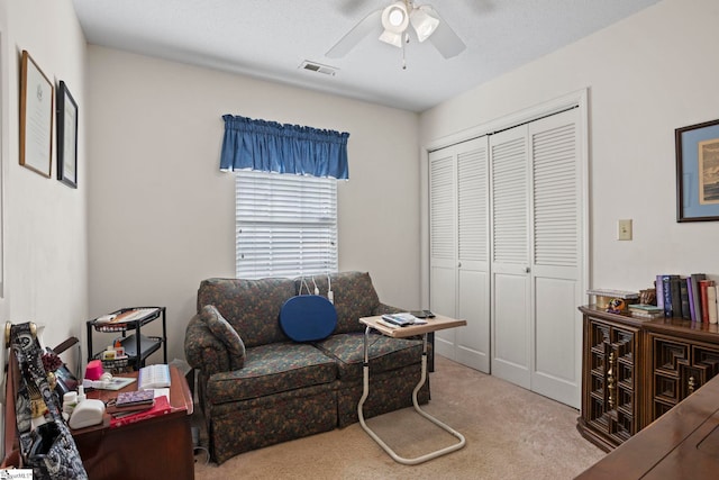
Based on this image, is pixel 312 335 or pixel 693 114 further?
pixel 312 335

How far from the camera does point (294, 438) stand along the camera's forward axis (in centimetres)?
232

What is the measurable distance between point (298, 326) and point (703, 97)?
9.64ft

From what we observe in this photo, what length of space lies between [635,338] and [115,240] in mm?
3414

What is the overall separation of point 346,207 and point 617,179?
223cm

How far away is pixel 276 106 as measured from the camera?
3365mm

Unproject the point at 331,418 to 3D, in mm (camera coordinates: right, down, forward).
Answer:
(-180, 1167, 2430)

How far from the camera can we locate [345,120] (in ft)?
12.2

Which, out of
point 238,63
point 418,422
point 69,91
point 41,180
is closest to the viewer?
point 41,180

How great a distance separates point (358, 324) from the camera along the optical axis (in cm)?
328

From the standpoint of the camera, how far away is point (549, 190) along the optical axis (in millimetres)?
2914

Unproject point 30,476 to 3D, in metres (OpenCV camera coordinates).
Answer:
(-0.79, 0.57, 0.89)

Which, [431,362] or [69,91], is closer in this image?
[69,91]

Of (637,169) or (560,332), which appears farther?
(560,332)

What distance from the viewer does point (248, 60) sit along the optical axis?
115 inches

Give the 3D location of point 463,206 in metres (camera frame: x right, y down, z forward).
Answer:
(1.03, -0.33, 3.68)

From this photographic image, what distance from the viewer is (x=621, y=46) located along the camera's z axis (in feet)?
7.95

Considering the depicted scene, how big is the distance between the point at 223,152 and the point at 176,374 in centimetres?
186

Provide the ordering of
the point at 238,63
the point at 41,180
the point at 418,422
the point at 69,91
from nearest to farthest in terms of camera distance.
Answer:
the point at 41,180
the point at 69,91
the point at 418,422
the point at 238,63

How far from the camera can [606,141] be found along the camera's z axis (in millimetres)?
2529

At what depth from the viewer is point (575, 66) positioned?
2688mm

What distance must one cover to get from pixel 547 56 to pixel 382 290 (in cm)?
253

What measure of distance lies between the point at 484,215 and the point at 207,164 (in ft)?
8.15
